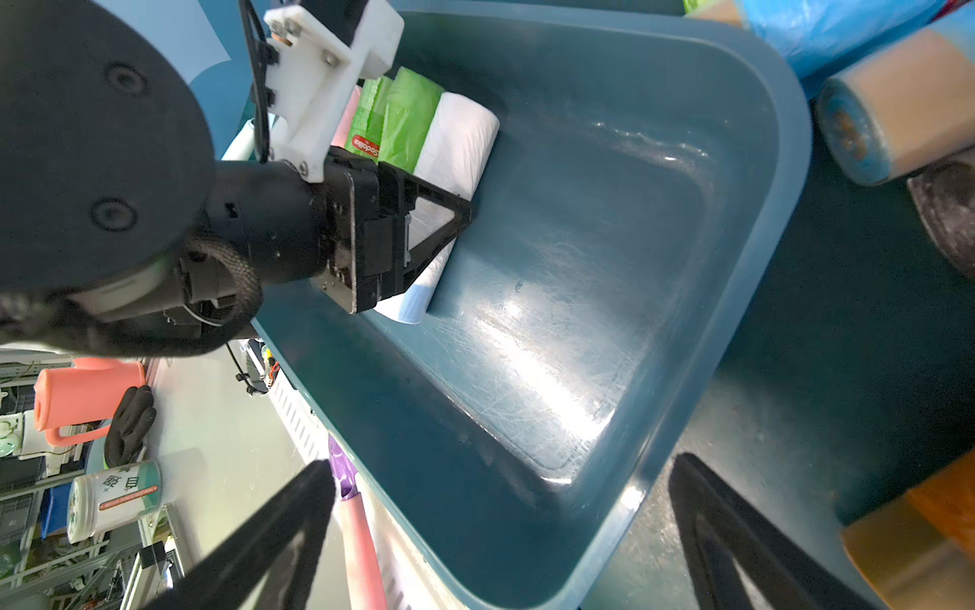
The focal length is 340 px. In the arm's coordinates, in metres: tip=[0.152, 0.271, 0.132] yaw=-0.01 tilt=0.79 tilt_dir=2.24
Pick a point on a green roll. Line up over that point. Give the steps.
Green roll: pixel (411, 102)
Where the gripper would land: (610, 410)
Offset right in the image ≈ -0.120 m
Offset up in the image ≈ 0.193 m
Image right, in the arm's axes = (cos(yaw), sin(yaw)) = (cos(-0.01), sin(-0.01)) = (1.000, -0.010)
Image up, in the arm's axes = (-sin(yaw), cos(yaw)) = (0.010, 1.000)
Move = offset right × image right + offset up × image up = -0.120 × (1.000, -0.010) + 0.193 × (0.010, 1.000) = (-0.118, 0.194) m
New position = tip + move = (0.152, 0.271) + (-0.118, 0.194) = (0.034, 0.465) m
Distance to move = √((-0.118)² + 0.194²) = 0.227 m
Lined up before moving (within 0.02 m)? 0.227 ≥ 0.02, so no
